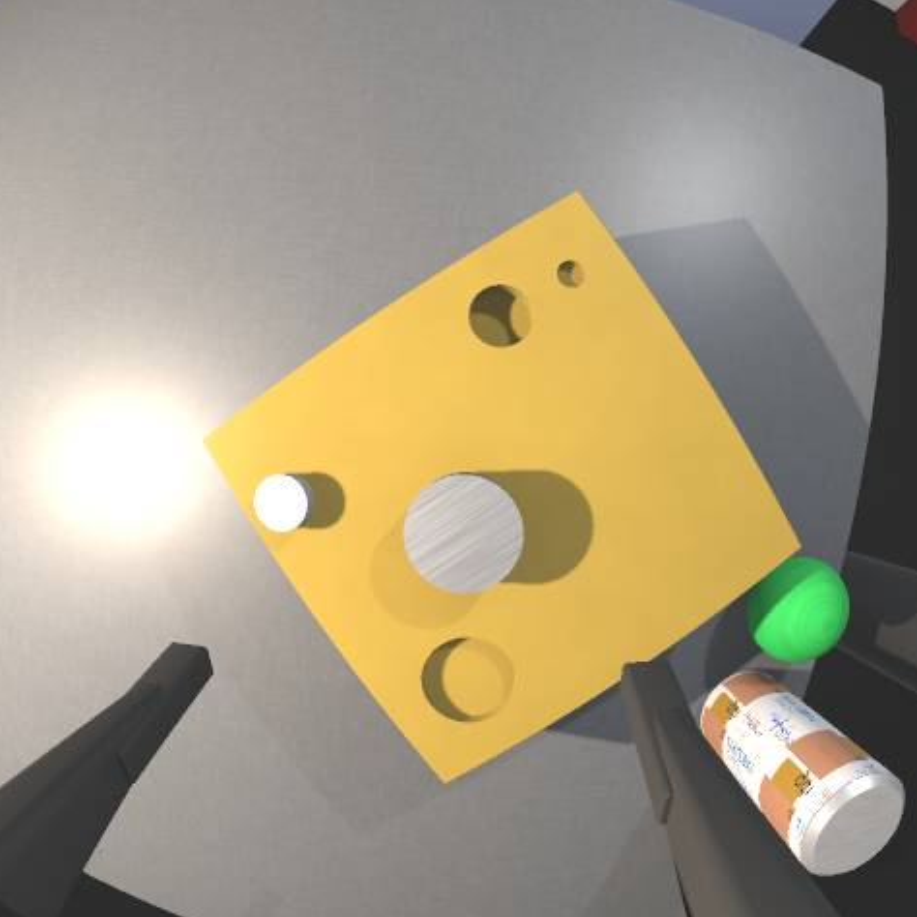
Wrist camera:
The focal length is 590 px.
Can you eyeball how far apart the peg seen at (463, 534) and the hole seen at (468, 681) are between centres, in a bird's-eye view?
About 2.5 in.
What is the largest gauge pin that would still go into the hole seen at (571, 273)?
About 0.4 in.
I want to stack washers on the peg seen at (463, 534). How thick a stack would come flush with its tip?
About 0.8 in.
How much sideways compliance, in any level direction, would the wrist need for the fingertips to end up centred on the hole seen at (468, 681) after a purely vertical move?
About 2.0 in.
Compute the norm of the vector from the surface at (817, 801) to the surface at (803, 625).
About 3.6 in.
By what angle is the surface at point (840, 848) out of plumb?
About 90 degrees.
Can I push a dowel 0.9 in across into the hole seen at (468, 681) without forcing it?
Yep.
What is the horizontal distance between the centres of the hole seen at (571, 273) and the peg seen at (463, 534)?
About 4.2 in.
